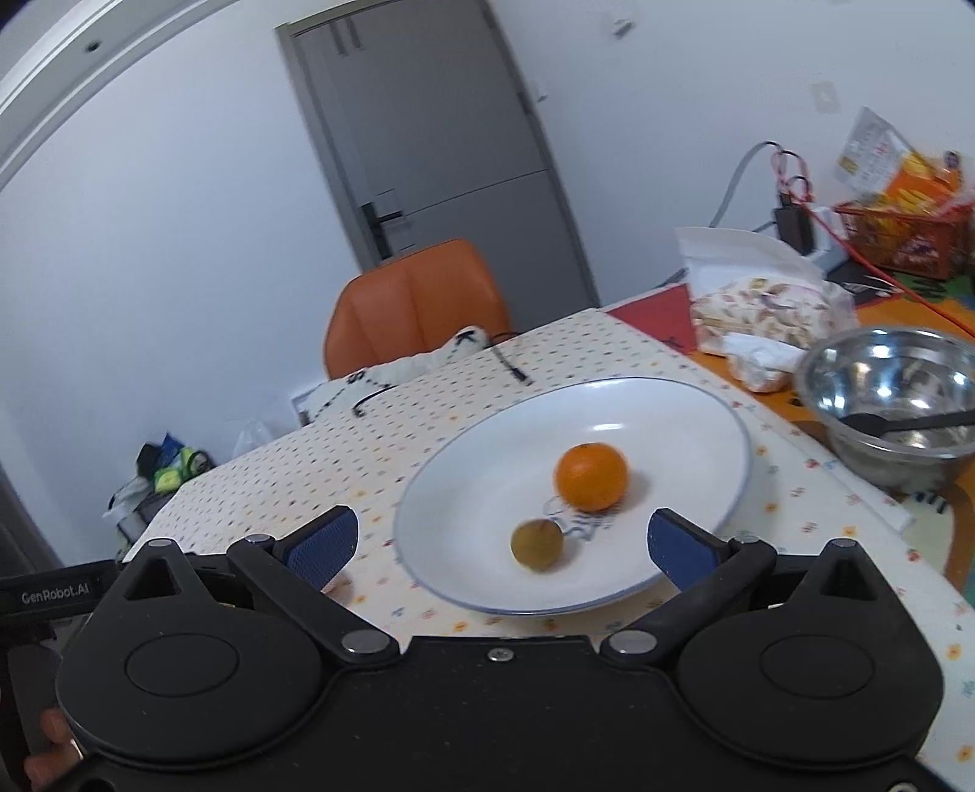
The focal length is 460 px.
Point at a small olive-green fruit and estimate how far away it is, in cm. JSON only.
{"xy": [537, 544], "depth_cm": 22.4}
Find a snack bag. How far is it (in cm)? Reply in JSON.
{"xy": [762, 317], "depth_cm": 32.2}
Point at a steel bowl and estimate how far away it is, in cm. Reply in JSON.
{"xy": [890, 396], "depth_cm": 21.1}
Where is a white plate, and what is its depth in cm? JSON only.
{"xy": [488, 463], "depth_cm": 32.0}
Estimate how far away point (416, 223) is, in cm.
166.1
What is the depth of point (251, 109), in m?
1.35
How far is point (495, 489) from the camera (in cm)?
30.5
